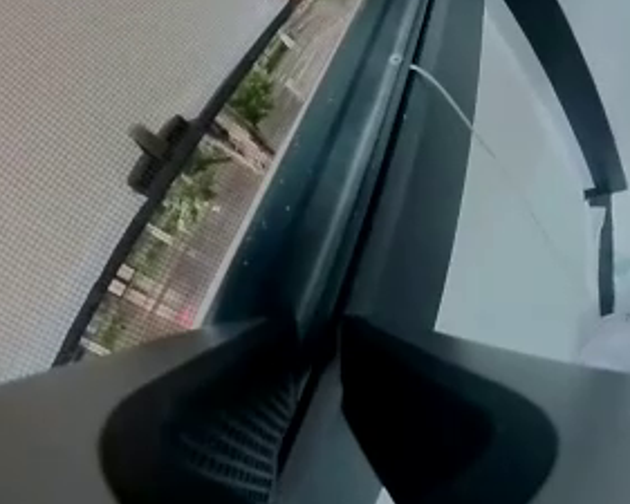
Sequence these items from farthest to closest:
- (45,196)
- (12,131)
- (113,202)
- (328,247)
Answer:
(113,202) > (45,196) > (12,131) > (328,247)

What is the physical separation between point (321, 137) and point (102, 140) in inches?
14.55

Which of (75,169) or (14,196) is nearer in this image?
(14,196)

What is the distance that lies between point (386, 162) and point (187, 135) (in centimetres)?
38.6

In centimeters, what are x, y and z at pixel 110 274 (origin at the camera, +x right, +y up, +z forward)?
(-25.2, -3.8, 39.7)

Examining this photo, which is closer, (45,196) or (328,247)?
(328,247)

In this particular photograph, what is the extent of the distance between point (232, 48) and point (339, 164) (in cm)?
47.2

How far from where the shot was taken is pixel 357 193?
13.0 cm

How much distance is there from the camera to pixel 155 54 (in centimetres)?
38.2

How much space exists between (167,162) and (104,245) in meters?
0.13

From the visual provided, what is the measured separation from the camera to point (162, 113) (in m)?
0.42

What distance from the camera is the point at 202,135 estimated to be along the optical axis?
0.45 meters

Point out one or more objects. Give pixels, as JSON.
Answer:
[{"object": "long dark grey rail", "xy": [388, 101]}]

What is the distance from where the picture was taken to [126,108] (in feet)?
1.24

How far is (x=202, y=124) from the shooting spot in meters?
0.45

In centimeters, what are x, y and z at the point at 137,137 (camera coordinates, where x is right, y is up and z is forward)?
(-23.4, 13.9, 39.5)

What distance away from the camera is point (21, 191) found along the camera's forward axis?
1.003 feet

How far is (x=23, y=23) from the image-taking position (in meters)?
0.24
